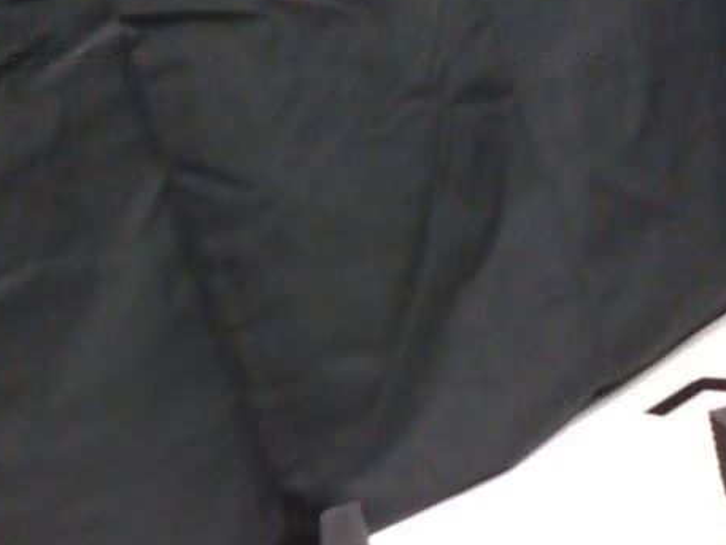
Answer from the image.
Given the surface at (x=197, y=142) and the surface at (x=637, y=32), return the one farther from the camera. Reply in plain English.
Of the surface at (x=197, y=142) and the surface at (x=637, y=32), the one sitting further away is the surface at (x=637, y=32).
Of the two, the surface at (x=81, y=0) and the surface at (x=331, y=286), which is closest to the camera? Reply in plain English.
In the comparison between the surface at (x=81, y=0) and the surface at (x=331, y=286), the closer to the camera is the surface at (x=81, y=0).
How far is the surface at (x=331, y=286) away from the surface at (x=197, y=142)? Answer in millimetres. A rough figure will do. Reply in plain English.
Going straight from the surface at (x=331, y=286) to the surface at (x=197, y=142) covers 87 millimeters.
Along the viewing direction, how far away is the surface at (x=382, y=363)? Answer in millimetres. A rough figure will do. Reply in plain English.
The surface at (x=382, y=363) appears at a camera distance of 441 millimeters.
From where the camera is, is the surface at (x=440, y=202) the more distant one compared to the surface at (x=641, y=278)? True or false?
False.
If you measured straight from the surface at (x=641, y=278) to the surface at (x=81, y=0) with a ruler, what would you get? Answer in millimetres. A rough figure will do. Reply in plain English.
The actual distance between the surface at (x=641, y=278) and the surface at (x=81, y=0) is close to 314 millimeters.
